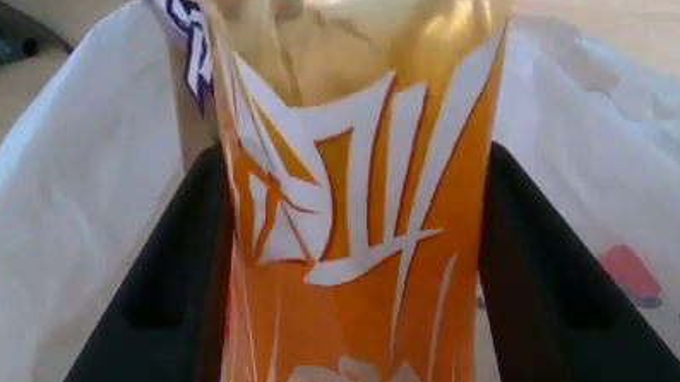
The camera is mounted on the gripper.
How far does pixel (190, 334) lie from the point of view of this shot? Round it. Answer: 8 cm
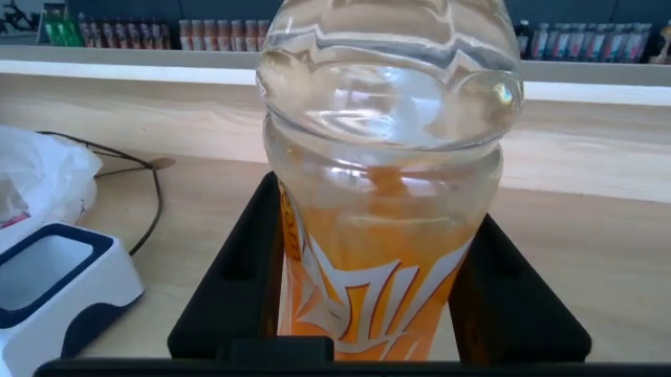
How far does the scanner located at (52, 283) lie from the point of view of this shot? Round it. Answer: 27 cm
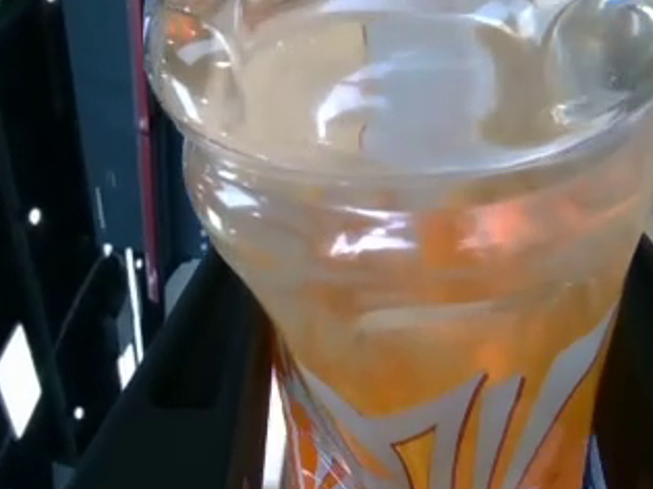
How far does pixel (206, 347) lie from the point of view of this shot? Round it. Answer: 9 cm
